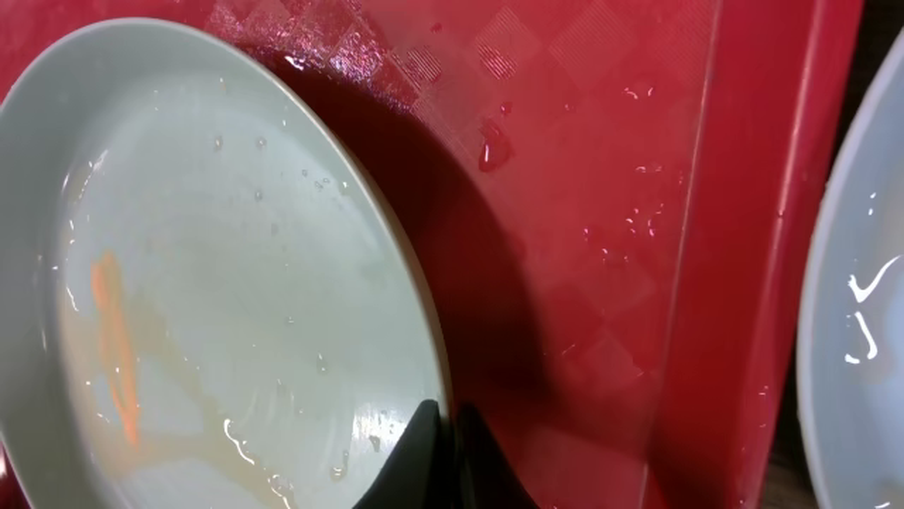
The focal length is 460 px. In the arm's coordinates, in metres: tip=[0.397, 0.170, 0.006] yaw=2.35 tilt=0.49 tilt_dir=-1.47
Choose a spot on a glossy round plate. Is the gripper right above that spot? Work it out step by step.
Glossy round plate: pixel (221, 348)
Spot straight below the gripper: (470, 394)
Offset right in the image ≈ -0.074 m
Offset up in the image ≈ 0.003 m
Image right, in the arm's axes = (cos(yaw), sin(yaw)) = (cos(2.35), sin(2.35)) = (-0.703, 0.711)
Image up, in the arm's axes = (-sin(yaw), cos(yaw)) = (-0.711, -0.703)
Move = offset right · image right + offset up · image up = -0.074 · (-0.703, 0.711) + 0.003 · (-0.711, -0.703) = (0.050, -0.055) m
Target = tip + move = (0.397, 0.170) + (0.050, -0.055) = (0.447, 0.115) m
Distance to move = √(0.050² + (-0.055)²) = 0.074 m
Lined up (within 0.02 m)? 0.074 ≥ 0.02, so no
